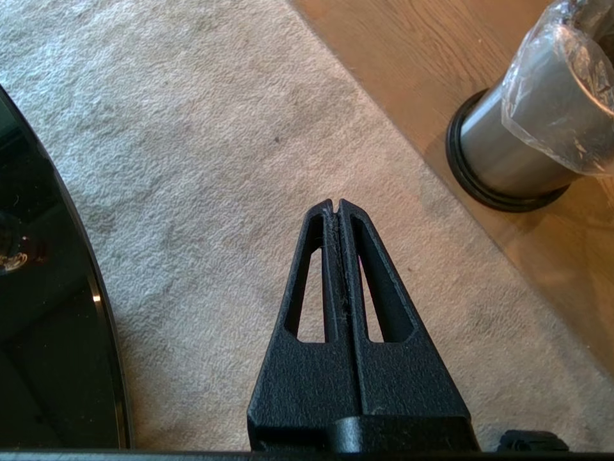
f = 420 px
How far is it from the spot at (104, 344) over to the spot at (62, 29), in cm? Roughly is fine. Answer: 77 cm
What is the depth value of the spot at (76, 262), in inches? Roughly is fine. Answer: 10 in
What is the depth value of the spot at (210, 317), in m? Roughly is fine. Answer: 0.68 m
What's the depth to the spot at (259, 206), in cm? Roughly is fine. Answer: 72 cm
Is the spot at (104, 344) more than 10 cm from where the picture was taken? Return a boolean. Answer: True
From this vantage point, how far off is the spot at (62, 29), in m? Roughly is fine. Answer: 0.78 m
